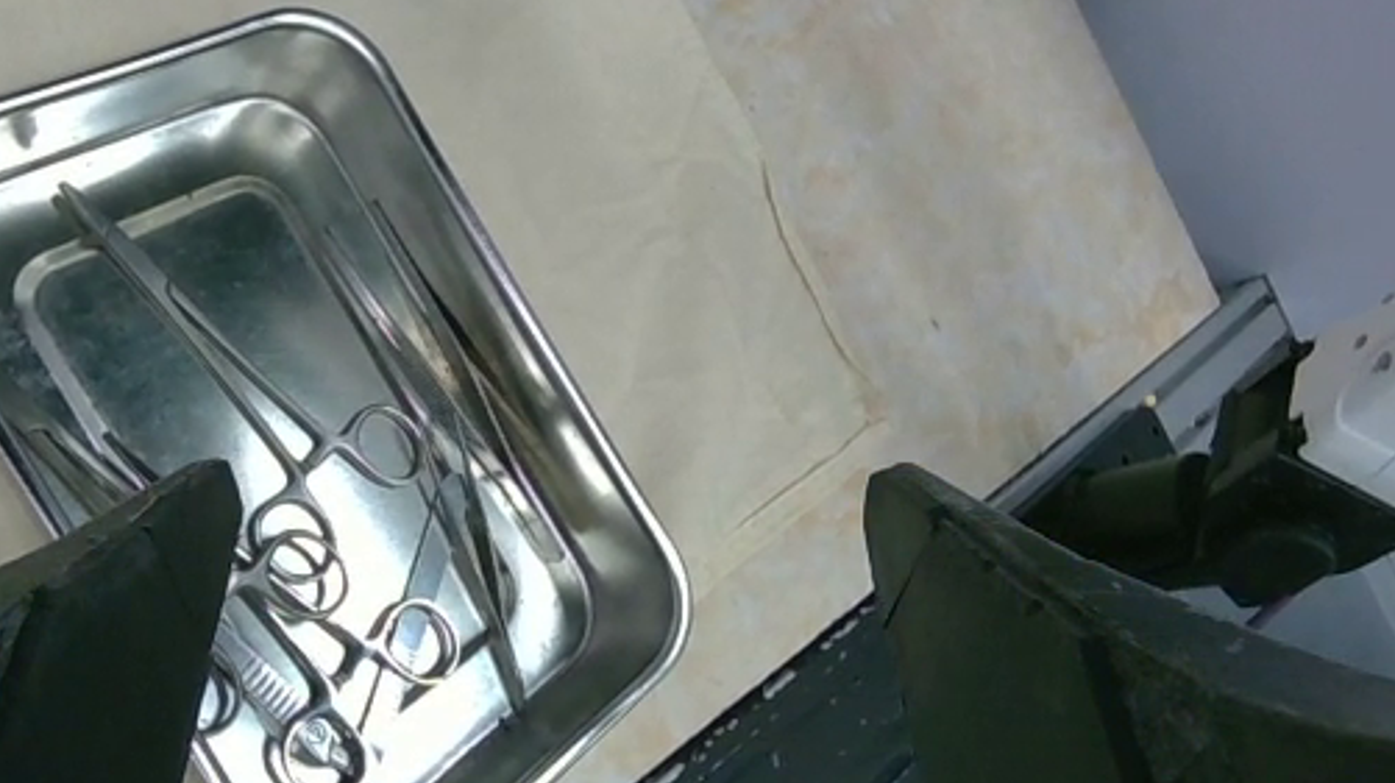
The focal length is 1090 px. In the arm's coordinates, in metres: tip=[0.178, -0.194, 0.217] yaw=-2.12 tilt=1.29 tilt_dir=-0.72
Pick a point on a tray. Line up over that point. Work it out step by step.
Tray: pixel (263, 163)
Where the gripper would land: (205, 637)
Gap right in the image ≈ 0.000 m
Gap up in the image ≈ 0.155 m
Image right, in the arm's axes = (cos(yaw), sin(yaw)) = (cos(-2.12), sin(-2.12)) = (-0.522, -0.853)
Image up, in the arm's axes = (-sin(yaw), cos(yaw)) = (0.853, -0.522)
Move = gap right × image right + gap up × image up = 0.000 × (-0.522, -0.853) + 0.155 × (0.853, -0.522) = (0.132, -0.081) m
Target = tip + move = (0.178, -0.194) + (0.132, -0.081) = (0.310, -0.275) m
Length of the move = √(0.132² + (-0.081)²) = 0.155 m
Lined up before the move (within 0.02 m)? 0.155 ≥ 0.02, so no
